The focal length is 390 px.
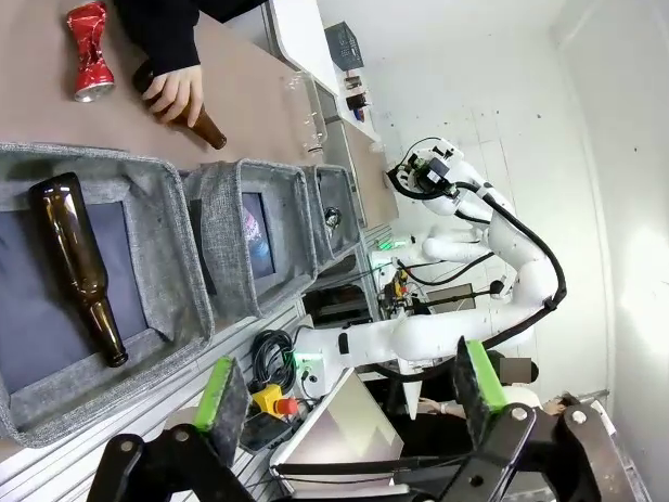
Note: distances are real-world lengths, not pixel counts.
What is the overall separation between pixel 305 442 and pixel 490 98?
3.06 m

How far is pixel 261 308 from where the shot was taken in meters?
0.55

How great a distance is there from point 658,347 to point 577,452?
10.115 feet

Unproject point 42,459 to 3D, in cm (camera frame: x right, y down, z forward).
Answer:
(-35.1, 24.8, 32.8)

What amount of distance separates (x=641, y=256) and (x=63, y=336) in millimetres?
3123

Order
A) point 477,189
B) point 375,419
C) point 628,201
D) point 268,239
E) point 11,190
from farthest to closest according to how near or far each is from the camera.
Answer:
point 628,201, point 375,419, point 477,189, point 268,239, point 11,190

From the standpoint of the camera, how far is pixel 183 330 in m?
0.45

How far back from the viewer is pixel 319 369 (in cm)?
100.9

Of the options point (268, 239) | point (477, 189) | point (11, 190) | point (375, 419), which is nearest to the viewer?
point (11, 190)

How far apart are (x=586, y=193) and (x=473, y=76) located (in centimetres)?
139.2

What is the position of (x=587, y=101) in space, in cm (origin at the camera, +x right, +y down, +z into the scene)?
(200.2, -119.6, 251.2)

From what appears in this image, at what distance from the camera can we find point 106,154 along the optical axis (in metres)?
0.32

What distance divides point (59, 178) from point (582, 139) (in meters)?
3.54

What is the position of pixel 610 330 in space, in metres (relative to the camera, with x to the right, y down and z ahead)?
(2.580, 0.736, 2.983)

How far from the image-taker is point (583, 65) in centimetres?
231.9

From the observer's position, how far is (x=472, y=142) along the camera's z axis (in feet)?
10.16

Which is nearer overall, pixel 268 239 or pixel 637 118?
pixel 268 239

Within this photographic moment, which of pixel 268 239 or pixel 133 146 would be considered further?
pixel 268 239

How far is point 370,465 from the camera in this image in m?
0.62

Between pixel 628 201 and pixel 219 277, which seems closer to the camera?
pixel 219 277

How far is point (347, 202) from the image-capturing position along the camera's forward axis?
1104mm

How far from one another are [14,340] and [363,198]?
186.5 centimetres

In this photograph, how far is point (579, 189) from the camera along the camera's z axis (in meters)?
2.88
